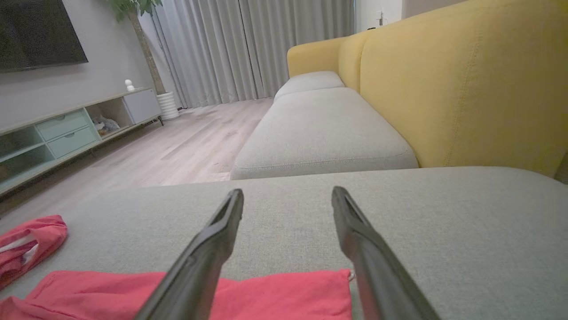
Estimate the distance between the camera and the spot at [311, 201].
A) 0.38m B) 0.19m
A
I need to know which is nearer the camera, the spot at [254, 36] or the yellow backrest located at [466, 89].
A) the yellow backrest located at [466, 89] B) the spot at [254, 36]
A
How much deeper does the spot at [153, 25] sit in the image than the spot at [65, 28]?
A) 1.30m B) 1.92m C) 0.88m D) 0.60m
A
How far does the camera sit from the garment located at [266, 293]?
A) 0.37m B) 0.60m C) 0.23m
C
